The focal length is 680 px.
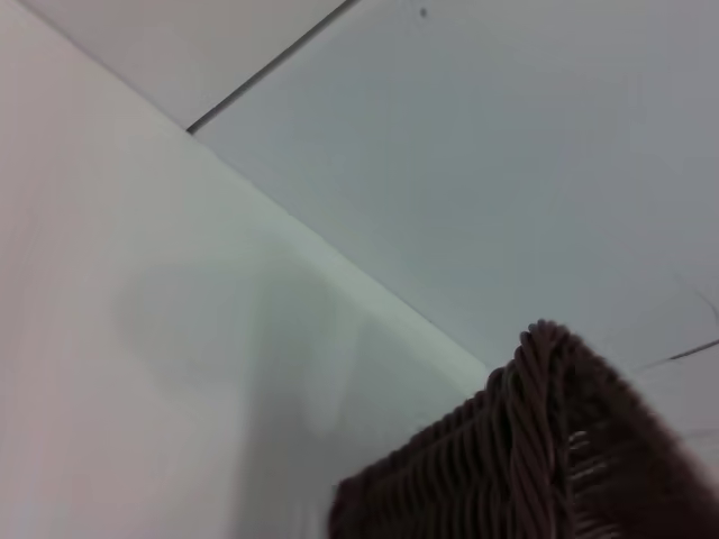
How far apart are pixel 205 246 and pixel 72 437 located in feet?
0.459

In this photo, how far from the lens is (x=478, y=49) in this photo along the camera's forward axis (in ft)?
1.183

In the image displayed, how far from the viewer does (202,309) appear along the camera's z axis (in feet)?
1.193

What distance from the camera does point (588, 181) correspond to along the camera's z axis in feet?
1.400

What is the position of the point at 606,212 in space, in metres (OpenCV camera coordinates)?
(0.165, -0.039, 0.448)

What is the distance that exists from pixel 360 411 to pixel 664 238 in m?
0.236

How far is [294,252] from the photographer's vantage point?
1.492 feet

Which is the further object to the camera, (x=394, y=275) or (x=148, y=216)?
(x=394, y=275)

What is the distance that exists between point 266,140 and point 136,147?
3.06 inches

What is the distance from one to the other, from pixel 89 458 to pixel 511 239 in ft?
0.997

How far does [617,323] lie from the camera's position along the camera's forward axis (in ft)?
1.779

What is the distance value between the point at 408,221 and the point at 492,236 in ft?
0.195

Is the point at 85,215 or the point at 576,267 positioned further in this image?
the point at 576,267

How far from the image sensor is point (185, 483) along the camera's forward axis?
305mm

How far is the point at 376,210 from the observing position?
457 mm

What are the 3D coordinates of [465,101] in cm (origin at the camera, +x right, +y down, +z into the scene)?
(6.4, -9.6, 38.6)

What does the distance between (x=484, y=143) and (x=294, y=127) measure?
114mm

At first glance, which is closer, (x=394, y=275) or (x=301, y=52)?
(x=301, y=52)

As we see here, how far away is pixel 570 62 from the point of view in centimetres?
36.2

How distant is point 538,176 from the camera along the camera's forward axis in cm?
42.6

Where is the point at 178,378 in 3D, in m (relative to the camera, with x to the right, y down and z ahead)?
(-0.083, 0.051, 0.328)
